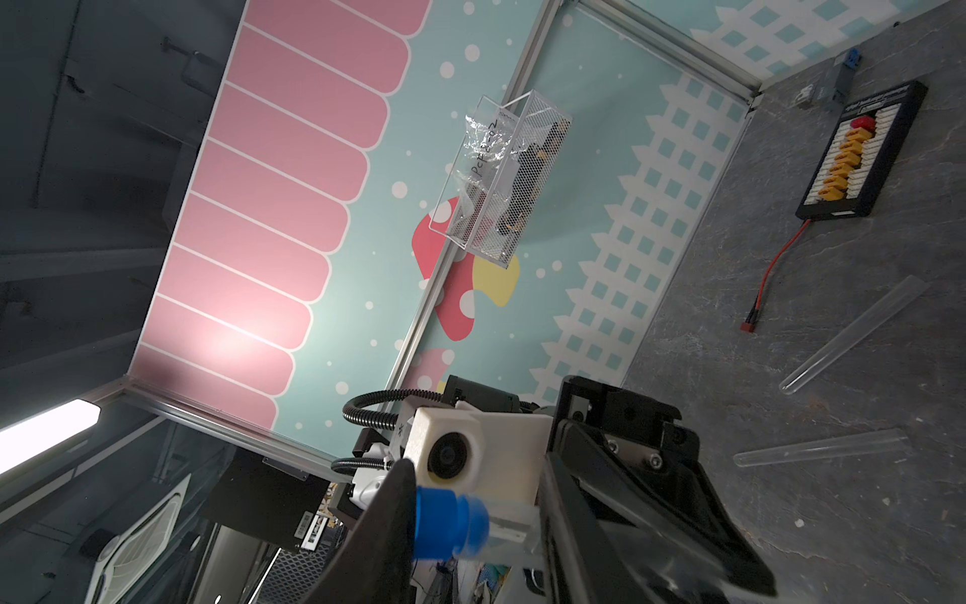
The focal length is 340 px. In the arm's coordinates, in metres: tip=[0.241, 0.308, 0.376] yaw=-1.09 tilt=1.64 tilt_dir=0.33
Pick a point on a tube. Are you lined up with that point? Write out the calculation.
Tube: pixel (836, 445)
Where the gripper would land if lowered straight down: (711, 577)
Gap right in the picture ≈ 0.006 m
Gap up in the picture ≈ 0.195 m
Picture right, in the arm's axes = (cos(yaw), sin(yaw)) = (cos(-1.09), sin(-1.09)) = (0.462, -0.887)
Picture up, in the arm's axes = (-sin(yaw), cos(yaw)) = (0.887, 0.462)
Move = gap right × picture right + gap up × picture up = 0.006 × (0.462, -0.887) + 0.195 × (0.887, 0.462) = (0.176, 0.085) m
Goal = tip + move = (0.241, 0.308) + (0.176, 0.085) = (0.417, 0.393) m
Length of the move = √(0.176² + 0.085²) = 0.195 m
Lined up (within 0.02 m)? 0.195 ≥ 0.02, so no
